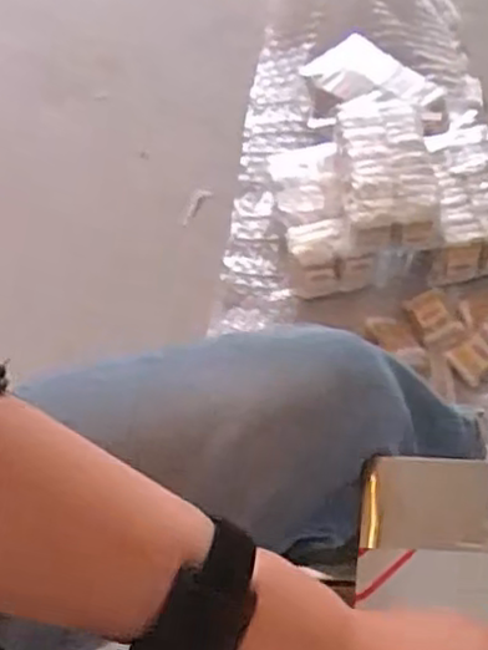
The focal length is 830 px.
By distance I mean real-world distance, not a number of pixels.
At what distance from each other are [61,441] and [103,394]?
147 millimetres

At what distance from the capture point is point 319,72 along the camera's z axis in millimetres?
1328

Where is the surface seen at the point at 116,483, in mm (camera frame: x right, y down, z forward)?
(-54, 68, 357)

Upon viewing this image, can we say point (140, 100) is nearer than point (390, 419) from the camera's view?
No

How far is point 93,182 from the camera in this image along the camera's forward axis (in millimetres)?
1332

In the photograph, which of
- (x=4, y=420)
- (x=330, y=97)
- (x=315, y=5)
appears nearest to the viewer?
(x=4, y=420)

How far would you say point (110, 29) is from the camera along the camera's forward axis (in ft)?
5.277

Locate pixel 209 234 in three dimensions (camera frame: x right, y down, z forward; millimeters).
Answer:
(-48, -131, 1247)

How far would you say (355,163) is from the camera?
1095 mm

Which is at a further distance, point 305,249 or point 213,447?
point 305,249

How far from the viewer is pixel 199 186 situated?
130.0cm

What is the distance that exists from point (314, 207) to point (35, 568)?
852 mm

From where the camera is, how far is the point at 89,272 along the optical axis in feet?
4.107

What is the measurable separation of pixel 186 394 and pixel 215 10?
1146 mm

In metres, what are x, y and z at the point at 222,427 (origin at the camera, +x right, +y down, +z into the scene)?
(-0.013, 0.062, 0.497)

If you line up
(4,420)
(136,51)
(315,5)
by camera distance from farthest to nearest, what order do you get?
1. (136,51)
2. (315,5)
3. (4,420)

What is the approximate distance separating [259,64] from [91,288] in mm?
485

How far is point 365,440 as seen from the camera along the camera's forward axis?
508mm

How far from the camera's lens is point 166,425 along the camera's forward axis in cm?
50.0

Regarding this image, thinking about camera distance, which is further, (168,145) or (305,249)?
(168,145)

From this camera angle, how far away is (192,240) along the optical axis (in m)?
1.250

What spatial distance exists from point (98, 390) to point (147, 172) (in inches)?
35.69

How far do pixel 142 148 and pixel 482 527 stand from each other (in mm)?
1046
